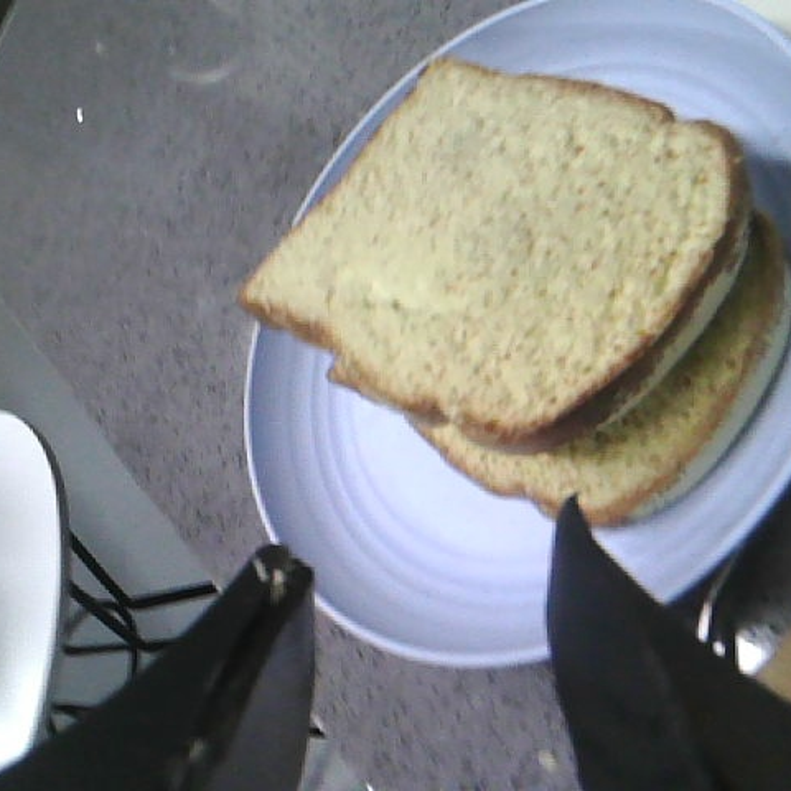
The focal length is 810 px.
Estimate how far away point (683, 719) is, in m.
0.069
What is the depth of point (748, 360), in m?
0.195
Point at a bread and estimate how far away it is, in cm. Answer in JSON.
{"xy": [521, 229], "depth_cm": 21.4}
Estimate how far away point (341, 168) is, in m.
0.322
